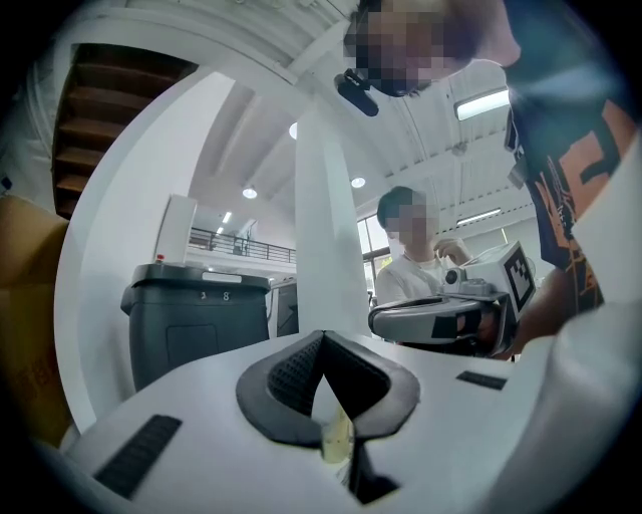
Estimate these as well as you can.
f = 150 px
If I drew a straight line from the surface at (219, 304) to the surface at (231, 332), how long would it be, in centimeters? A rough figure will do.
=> 11 centimeters
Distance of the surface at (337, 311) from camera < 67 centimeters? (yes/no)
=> yes
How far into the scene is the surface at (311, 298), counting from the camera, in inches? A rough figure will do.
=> 25 inches
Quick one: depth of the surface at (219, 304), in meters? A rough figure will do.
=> 0.45 meters
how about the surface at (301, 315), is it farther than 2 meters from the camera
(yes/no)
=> no
